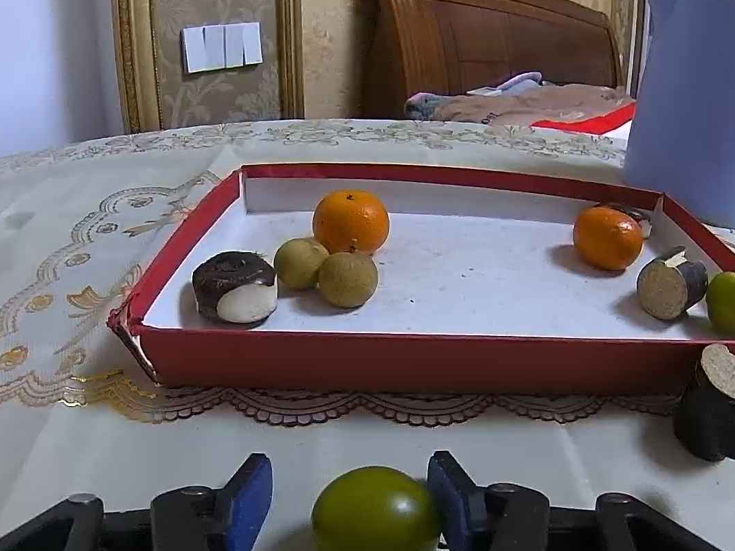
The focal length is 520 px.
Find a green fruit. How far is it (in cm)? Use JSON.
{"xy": [376, 523], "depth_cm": 11.6}
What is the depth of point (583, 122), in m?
1.18
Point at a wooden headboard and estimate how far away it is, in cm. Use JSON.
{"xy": [452, 29], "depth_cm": 118.9}
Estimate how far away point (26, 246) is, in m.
0.32
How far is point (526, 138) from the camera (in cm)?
57.0
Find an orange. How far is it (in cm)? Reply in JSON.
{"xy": [349, 219], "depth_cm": 27.4}
